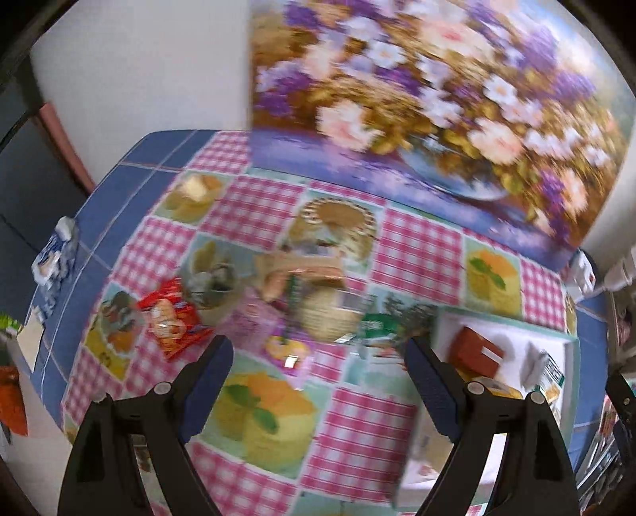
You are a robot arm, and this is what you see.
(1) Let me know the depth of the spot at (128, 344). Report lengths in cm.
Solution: The depth is 24.4 centimetres.
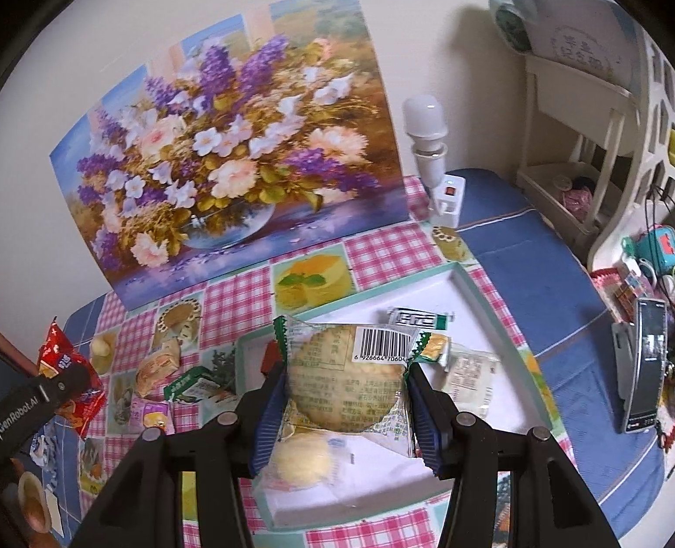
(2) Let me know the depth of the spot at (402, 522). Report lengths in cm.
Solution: The depth is 16.3 centimetres.
